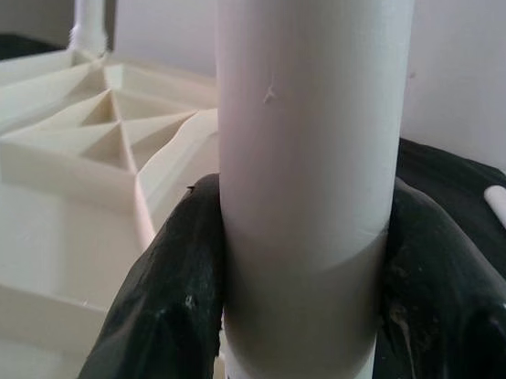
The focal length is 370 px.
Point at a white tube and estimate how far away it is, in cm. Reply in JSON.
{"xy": [314, 14], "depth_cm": 5.6}
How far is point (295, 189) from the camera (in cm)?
6.1
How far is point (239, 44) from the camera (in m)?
0.06
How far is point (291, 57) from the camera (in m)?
0.06
